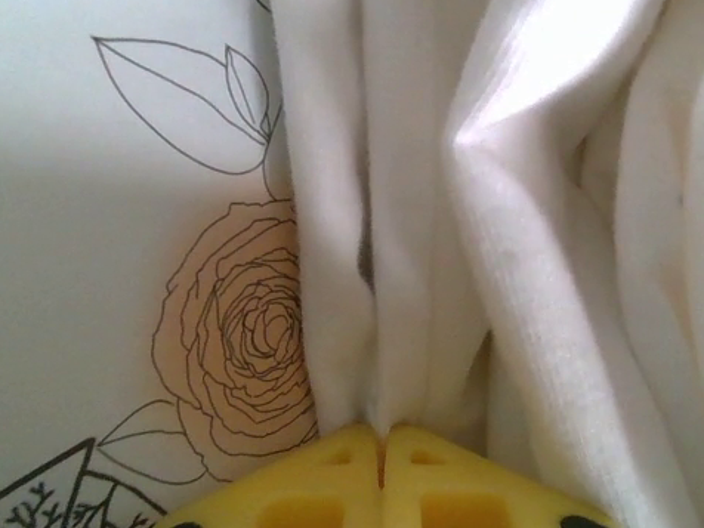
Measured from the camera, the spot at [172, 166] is 72 millimetres away.
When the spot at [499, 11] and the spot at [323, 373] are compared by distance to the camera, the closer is the spot at [499, 11].
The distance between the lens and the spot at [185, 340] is 75 millimetres.
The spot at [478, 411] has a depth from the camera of 90 millimetres.
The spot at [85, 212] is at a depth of 65 millimetres.
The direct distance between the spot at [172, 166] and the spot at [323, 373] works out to 38 millimetres.
